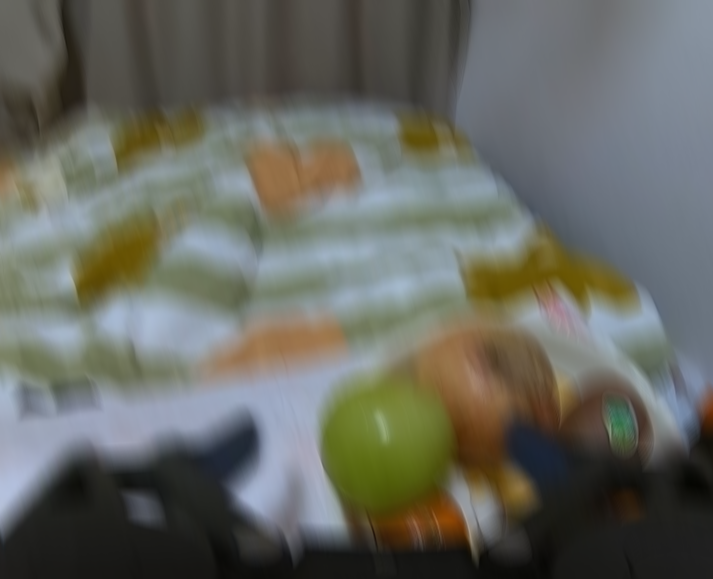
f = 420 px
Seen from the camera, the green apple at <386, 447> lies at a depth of 13.9 cm.
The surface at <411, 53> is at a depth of 116.6 cm.
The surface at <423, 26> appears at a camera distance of 109.3 cm.
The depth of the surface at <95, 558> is 4.7 cm.
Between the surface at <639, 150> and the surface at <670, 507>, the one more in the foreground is the surface at <670, 507>.
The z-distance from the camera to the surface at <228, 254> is 56.5 cm.
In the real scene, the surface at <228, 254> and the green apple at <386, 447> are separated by 47.7 cm, point to point.
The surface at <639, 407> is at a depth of 18.1 cm.
